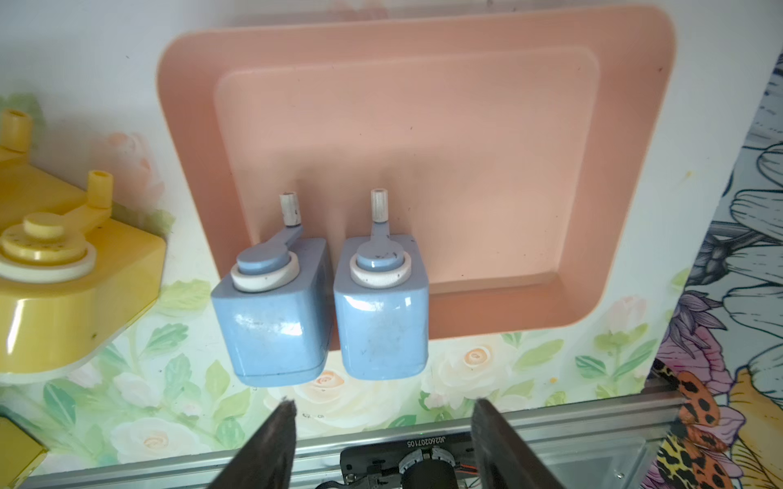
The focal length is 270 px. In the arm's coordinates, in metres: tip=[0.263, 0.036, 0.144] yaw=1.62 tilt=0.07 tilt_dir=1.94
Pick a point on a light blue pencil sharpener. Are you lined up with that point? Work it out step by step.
Light blue pencil sharpener: pixel (381, 284)
Where the gripper would land: (379, 309)
Error right in the image ≈ 0.002 m
Error up in the image ≈ 0.011 m
Image right, in the arm's axes = (cos(yaw), sin(yaw)) = (cos(1.62), sin(1.62)) = (-0.049, 0.999)
Image up, in the arm's axes = (-sin(yaw), cos(yaw)) = (-0.999, -0.049)
Move = error right × image right + error up × image up = 0.002 × (-0.049, 0.999) + 0.011 × (-0.999, -0.049) = (-0.011, 0.001) m
New position = tip + move = (0.263, 0.036) + (-0.011, 0.001) = (0.252, 0.037) m
Length of the move = √((-0.011)² + 0.001²) = 0.011 m
Lined up (within 0.02 m)? 0.011 < 0.02, so yes
